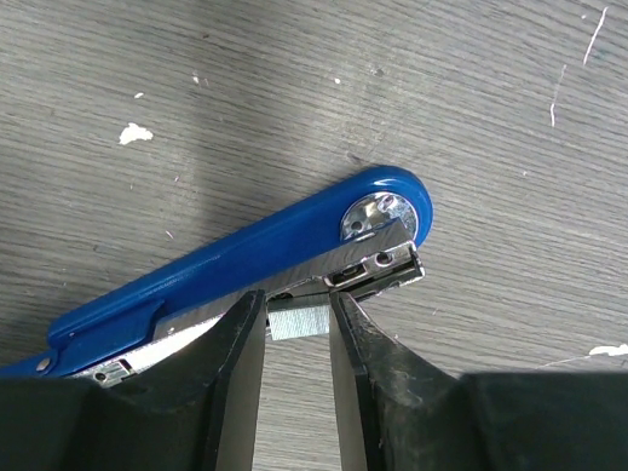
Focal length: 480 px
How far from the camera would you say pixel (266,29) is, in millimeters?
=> 144 millimeters
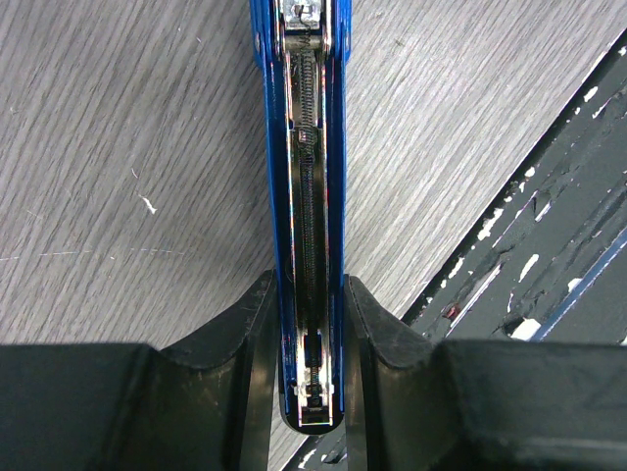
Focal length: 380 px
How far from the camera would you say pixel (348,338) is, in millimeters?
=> 101 millimeters
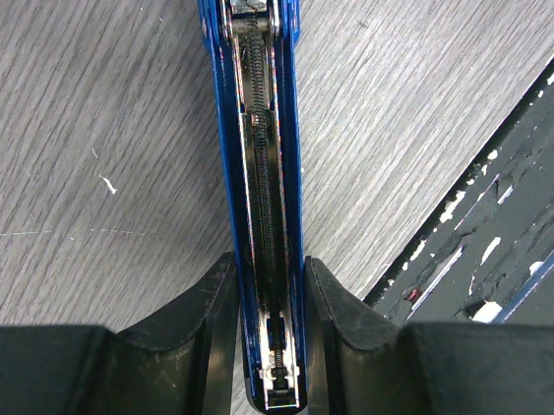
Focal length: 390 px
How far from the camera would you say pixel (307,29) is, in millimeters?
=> 134 millimeters
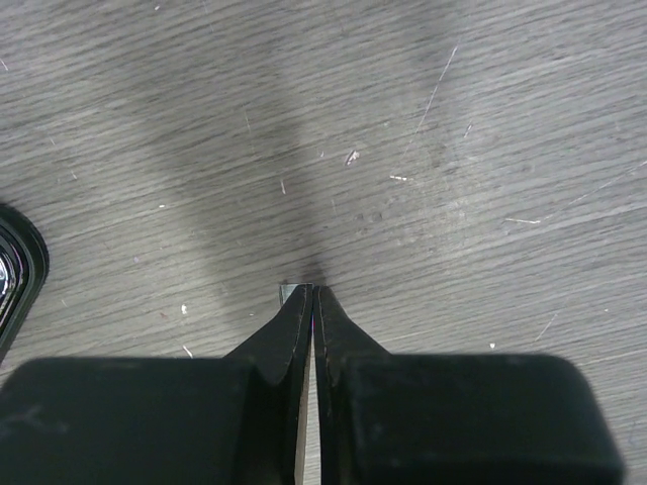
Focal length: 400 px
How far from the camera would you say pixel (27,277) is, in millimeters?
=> 142 millimeters
